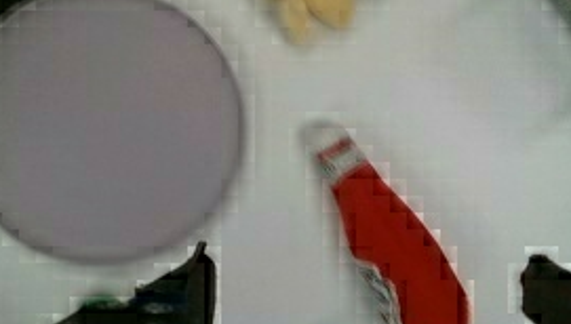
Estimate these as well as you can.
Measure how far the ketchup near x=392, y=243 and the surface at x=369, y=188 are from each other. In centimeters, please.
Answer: 4.9
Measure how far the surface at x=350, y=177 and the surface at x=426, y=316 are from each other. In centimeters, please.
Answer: 13.1
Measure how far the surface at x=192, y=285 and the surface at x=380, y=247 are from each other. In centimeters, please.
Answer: 43.1
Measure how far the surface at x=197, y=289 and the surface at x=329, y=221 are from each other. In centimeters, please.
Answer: 44.6
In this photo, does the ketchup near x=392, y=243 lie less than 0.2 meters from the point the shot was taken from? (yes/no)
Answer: No
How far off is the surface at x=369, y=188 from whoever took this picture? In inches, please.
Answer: 21.7
